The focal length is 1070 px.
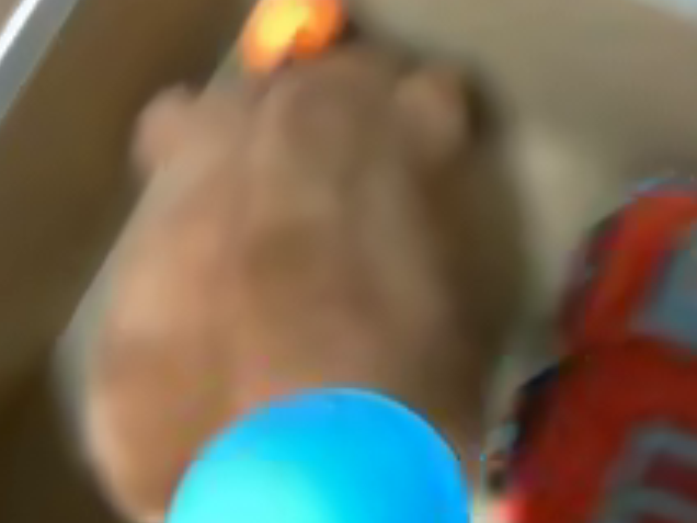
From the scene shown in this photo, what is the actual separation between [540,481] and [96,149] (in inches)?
4.68

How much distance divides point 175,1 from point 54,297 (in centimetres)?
7.7

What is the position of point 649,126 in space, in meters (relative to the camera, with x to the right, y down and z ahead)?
(0.063, -0.028, 0.234)

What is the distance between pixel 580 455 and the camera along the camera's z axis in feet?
0.685

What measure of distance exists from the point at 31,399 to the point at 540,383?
12.9 centimetres

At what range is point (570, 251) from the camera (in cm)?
27.1

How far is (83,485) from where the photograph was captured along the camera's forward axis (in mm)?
265

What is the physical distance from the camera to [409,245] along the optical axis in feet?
0.684

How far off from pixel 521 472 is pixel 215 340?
72 millimetres

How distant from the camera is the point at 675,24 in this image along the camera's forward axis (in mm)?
195

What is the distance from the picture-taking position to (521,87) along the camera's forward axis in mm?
247

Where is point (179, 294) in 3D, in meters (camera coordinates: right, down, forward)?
(-0.031, 0.006, 0.192)

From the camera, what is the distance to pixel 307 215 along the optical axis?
0.199 meters

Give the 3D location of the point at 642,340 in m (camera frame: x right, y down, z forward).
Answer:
(0.055, 0.015, 0.207)

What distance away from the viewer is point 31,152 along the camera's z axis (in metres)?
0.209

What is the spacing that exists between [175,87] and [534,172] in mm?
92

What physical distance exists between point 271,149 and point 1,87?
5.1 centimetres

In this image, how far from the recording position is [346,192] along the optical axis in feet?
0.676
